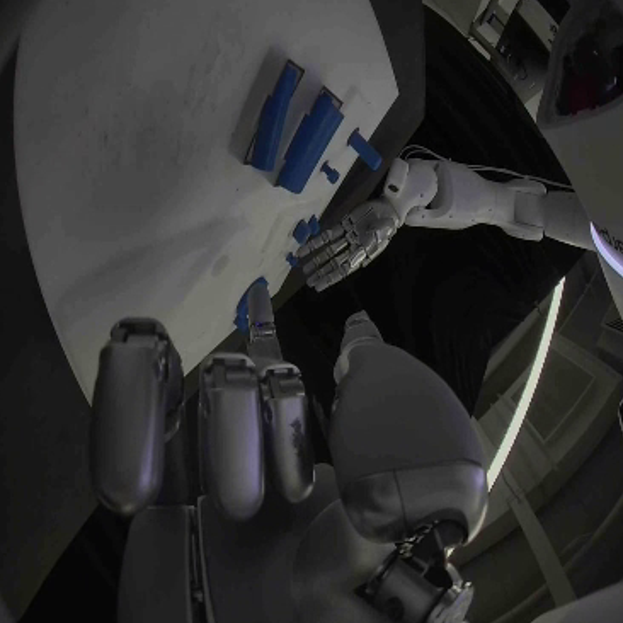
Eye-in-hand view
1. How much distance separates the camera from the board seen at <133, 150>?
Around 7.4cm.
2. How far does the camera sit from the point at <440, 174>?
Roughly 39.6cm from the viewpoint.
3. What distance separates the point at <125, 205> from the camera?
Approximately 8.6cm.
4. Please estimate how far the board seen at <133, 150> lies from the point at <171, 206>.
Roughly 4.3cm in a straight line.
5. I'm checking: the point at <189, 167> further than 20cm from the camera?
no
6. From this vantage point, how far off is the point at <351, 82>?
Looks like 17.5cm.
